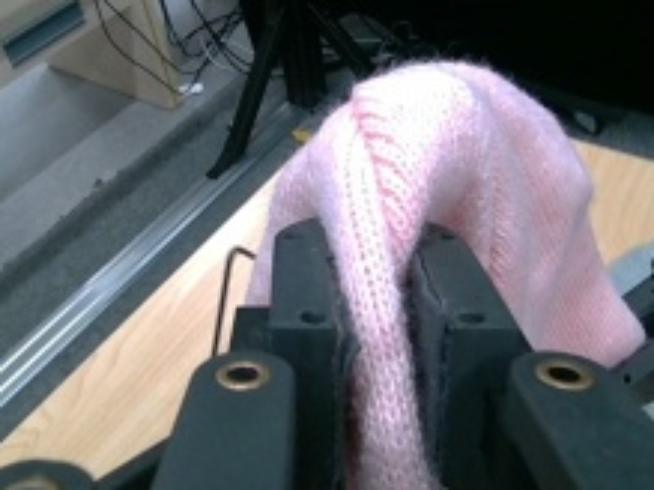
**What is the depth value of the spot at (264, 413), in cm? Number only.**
6.5

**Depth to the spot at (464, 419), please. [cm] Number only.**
8.3

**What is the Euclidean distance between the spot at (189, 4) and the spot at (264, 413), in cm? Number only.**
222.6

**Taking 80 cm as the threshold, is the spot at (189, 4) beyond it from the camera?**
yes

